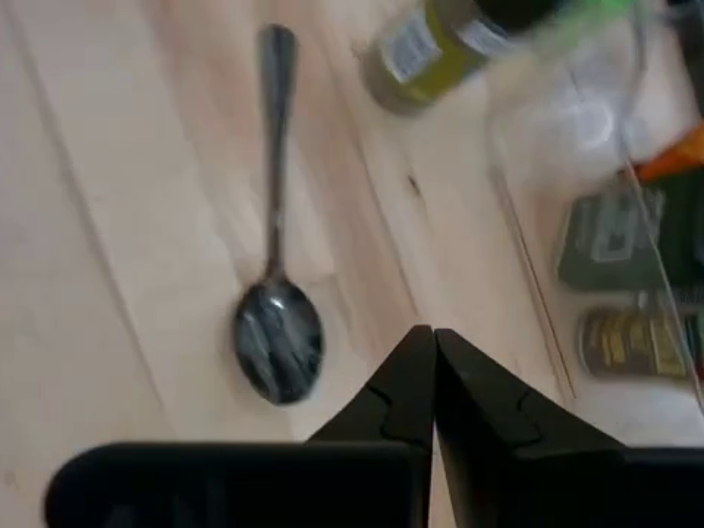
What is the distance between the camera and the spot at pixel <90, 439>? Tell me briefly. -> The spot at pixel <90, 439> is at a depth of 18.2cm.
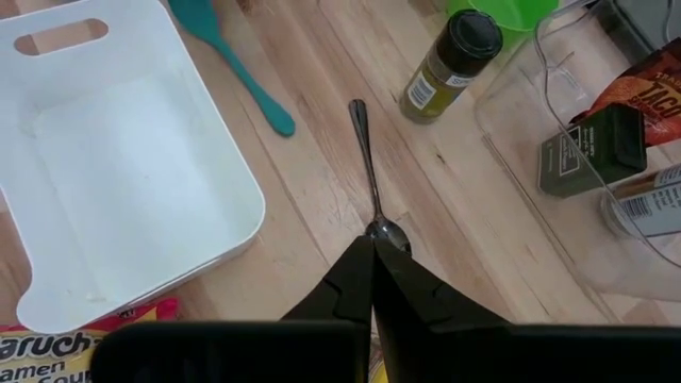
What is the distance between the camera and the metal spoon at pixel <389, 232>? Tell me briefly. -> The metal spoon at pixel <389, 232> is at a depth of 29.3cm.
